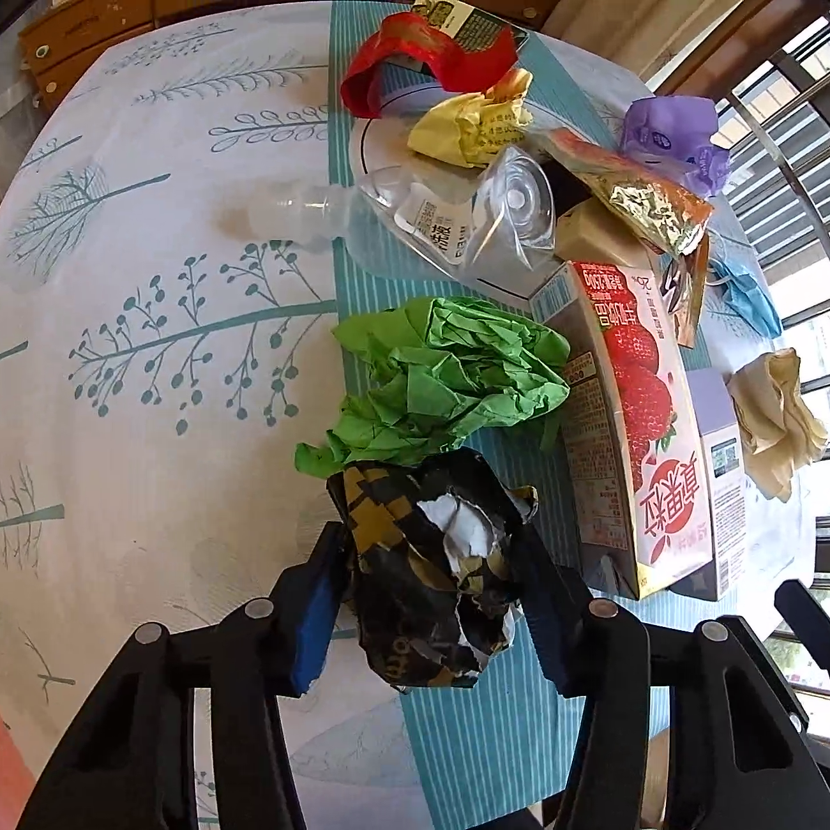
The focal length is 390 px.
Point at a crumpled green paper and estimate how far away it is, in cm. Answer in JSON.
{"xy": [444, 384], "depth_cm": 11.1}
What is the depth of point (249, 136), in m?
0.156
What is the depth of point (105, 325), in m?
0.127
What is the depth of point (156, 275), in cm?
13.6
